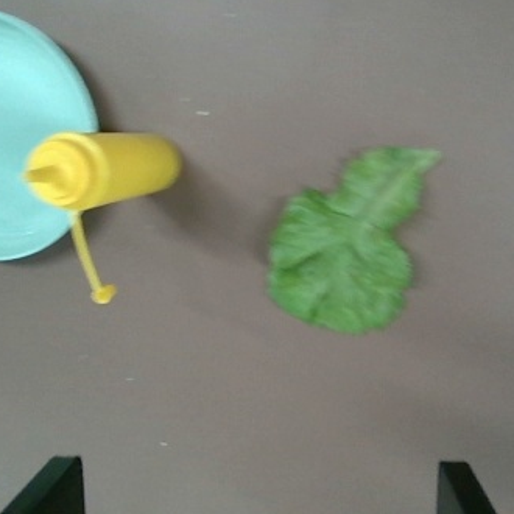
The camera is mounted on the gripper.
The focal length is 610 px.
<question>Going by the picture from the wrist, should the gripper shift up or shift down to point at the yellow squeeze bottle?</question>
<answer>Up.</answer>
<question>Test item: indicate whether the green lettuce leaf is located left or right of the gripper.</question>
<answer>Right.</answer>
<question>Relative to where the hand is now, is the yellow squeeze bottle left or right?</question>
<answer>Left.</answer>
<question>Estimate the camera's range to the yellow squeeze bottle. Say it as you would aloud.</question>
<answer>Thirty-four centimetres.</answer>
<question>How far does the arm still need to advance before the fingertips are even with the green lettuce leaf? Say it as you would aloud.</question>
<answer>Thirty-two centimetres.</answer>
